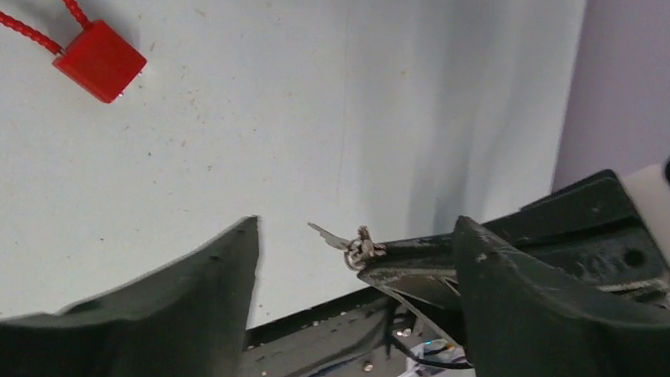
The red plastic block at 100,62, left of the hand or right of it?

Should be left.

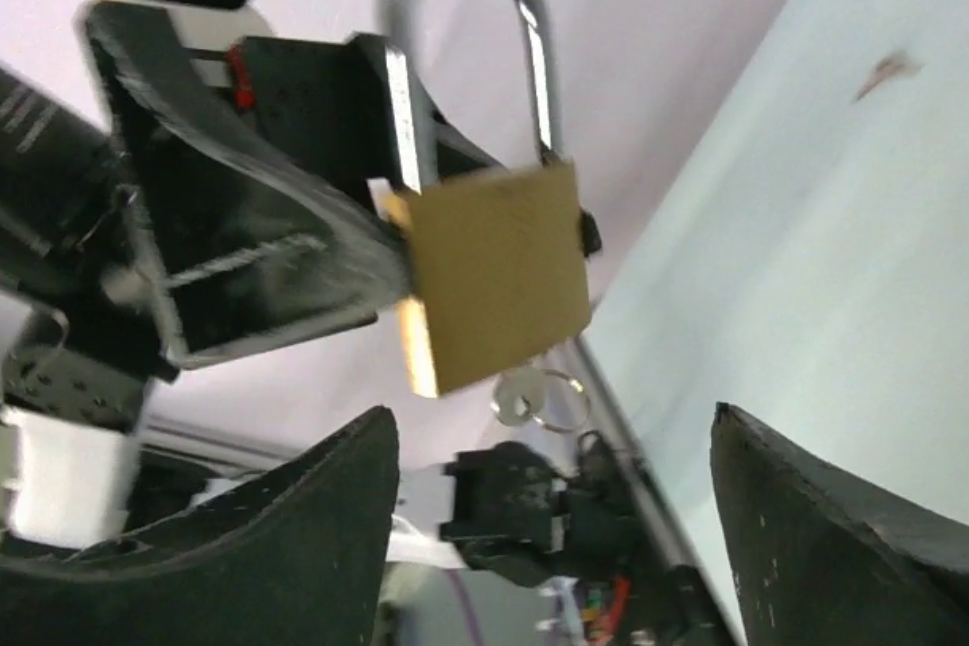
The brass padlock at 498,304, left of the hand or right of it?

Should be left.

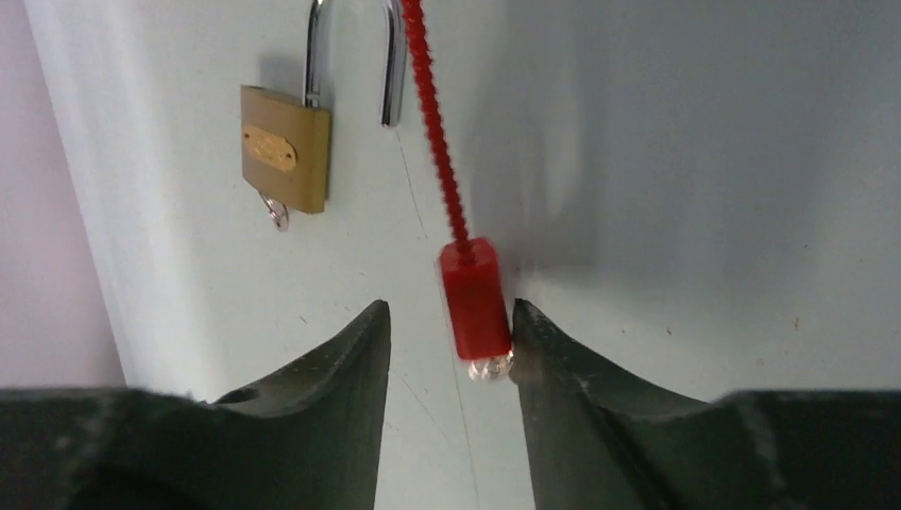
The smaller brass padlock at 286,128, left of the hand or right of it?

Should be left.

